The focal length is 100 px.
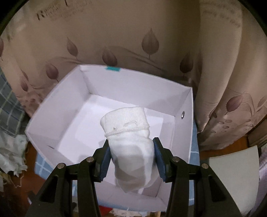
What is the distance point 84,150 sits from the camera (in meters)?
0.226

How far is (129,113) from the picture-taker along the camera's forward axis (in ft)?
0.372

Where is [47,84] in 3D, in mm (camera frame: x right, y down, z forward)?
(-420, -141, 363)

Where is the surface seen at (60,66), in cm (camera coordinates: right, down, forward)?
(-32.9, -21.5, 34.8)

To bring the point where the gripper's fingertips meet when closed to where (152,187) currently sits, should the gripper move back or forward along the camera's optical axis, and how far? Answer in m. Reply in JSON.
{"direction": "forward", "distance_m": 0.049}

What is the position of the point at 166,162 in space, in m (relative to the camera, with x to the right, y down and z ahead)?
(0.028, 0.041, 0.075)

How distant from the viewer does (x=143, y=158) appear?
0.098 m

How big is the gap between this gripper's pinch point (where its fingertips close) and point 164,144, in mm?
137

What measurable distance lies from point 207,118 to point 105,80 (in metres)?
0.303

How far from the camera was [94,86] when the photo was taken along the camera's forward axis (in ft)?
0.959

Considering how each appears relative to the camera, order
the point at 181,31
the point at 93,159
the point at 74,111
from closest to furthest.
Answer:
the point at 93,159
the point at 181,31
the point at 74,111

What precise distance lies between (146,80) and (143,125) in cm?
13.6

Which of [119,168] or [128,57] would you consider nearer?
[119,168]

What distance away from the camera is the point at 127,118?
11.2 centimetres

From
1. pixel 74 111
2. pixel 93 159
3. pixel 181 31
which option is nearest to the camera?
pixel 93 159

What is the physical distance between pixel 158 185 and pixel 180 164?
6.43 inches

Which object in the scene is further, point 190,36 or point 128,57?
point 128,57

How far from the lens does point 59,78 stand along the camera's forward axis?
1.284 ft

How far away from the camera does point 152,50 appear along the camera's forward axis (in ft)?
0.914

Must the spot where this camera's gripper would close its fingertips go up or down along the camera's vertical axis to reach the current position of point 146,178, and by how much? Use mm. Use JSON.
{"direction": "down", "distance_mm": 35}

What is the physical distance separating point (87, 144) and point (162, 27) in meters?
0.372

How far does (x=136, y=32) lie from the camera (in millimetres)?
231

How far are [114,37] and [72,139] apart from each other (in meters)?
0.326

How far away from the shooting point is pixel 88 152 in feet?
0.735

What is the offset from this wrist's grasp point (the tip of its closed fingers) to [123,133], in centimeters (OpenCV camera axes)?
(-1.0, -1.6, -2.3)

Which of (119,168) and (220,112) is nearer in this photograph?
(119,168)

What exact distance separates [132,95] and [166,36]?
205 mm
